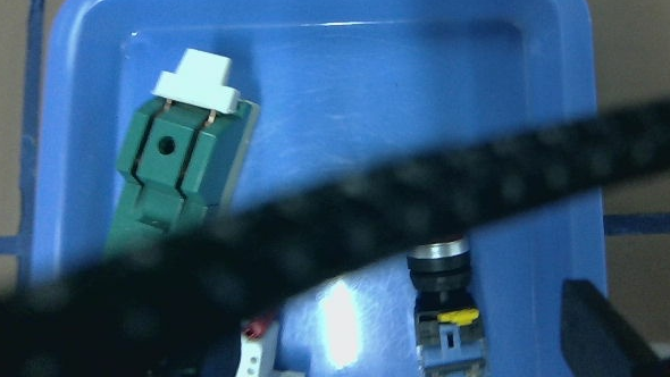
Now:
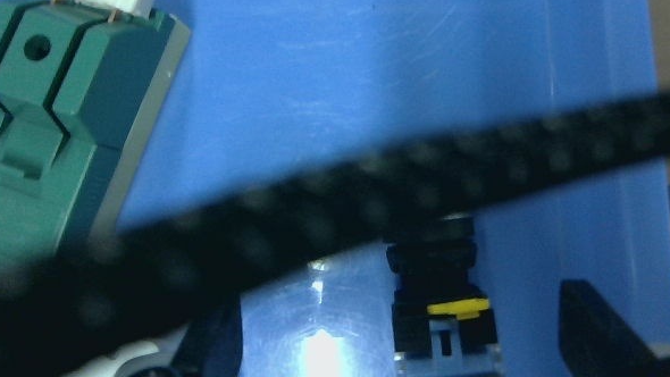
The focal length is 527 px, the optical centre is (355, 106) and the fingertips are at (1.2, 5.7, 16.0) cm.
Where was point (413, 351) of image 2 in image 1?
[429, 344]
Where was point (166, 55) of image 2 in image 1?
[245, 130]
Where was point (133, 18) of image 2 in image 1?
[227, 114]
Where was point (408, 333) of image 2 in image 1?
[425, 332]
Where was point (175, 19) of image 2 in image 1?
[251, 104]
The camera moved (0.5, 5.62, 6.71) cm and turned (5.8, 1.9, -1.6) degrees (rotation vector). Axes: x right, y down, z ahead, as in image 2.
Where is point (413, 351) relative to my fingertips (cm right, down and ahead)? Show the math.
Match in image 1: (429, 344)
Lens distortion: small
Without the rotation = (429, 344) rotated by (-5.8, -1.9, 1.6) degrees = (407, 412)
Disparity in y = 412 - 351 = 61 px
Pixels from centre = 412 - 106 = 306 px
Depth = (focal length * move down - pixels from centre * move ahead) / disparity = (527 * 5.62 - 306 * 6.71) / 61 = (2961.74 - 2053.26) / 61 = 908.48 / 61 = 14.9 cm
Right of the camera = (x - centre x) * depth / focal length = (413 - 355) * 14.9 / 527 = 1.6 cm
Down from the camera = (y - centre y) * depth / focal length = (351 - 106) * 14.9 / 527 = 6.9 cm
Offset = (right, down, depth) - fingertips = (1.6, 6.9, 14.9) - (1.2, 5.7, 16.0) = (0.4, 1.2, -1.1) cm
Between the fingers? maybe
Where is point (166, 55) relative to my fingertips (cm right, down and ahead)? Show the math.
Match in image 1: (245, 130)
Lens distortion: small
Without the rotation = (245, 130) rotated by (-5.8, -1.9, 1.6) degrees = (224, 181)
Disparity in y = 181 - 55 = 126 px
Pixels from centre = 181 - 106 = 75 px
Depth = (focal length * move down - pixels from centre * move ahead) / disparity = (527 * 5.62 - 75 * 6.71) / 126 = (2961.74 - 503.25) / 126 = 2458.49 / 126 = 19.5 cm
Right of the camera = (x - centre x) * depth / focal length = (166 - 355) * 19.5 / 527 = -7.0 cm
Down from the camera = (y - centre y) * depth / focal length = (55 - 106) * 19.5 / 527 = -1.9 cm
Offset = (right, down, depth) - fingertips = (-7.0, -1.9, 19.5) - (1.2, 5.7, 16.0) = (-8.2, -7.6, 3.5) cm
Between the fingers? no
